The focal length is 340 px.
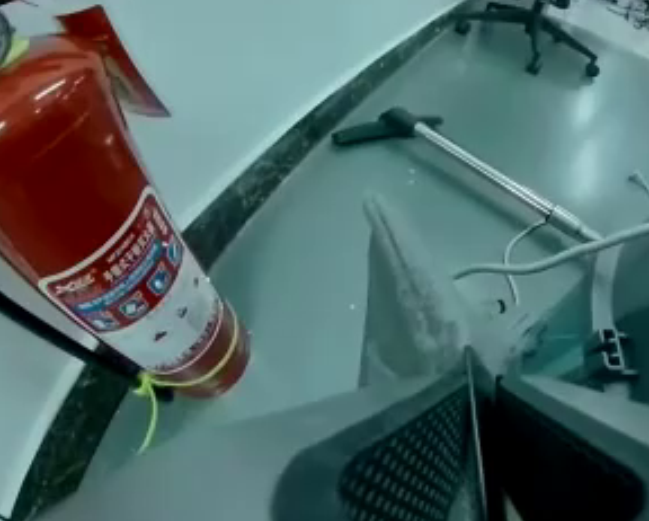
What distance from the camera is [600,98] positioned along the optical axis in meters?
0.925

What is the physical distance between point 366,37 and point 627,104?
45.37 inches

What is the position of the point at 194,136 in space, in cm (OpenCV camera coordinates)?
(-17.4, -15.2, 45.0)

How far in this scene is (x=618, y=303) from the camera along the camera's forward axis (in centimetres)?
15.4

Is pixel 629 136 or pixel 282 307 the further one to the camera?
pixel 629 136

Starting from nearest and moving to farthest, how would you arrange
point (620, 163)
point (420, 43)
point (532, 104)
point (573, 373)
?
1. point (573, 373)
2. point (620, 163)
3. point (532, 104)
4. point (420, 43)

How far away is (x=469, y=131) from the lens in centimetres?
78.3

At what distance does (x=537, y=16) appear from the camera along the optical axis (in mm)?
1002

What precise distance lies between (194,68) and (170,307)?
26.7 cm

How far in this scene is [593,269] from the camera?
0.586ft

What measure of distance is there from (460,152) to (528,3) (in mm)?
1302

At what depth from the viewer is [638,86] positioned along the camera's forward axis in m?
1.023

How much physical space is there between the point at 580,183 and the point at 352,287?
2.079 feet

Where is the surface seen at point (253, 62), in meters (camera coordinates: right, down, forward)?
(-0.119, -0.273, 0.468)

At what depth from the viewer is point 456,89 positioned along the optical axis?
0.907 m

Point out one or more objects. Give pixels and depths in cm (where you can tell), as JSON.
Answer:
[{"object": "red fire extinguisher", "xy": [64, 208]}, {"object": "wand", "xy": [483, 165], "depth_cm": 59.6}]

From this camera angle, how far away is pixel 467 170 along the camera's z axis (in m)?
0.669

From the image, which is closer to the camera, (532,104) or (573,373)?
(573,373)
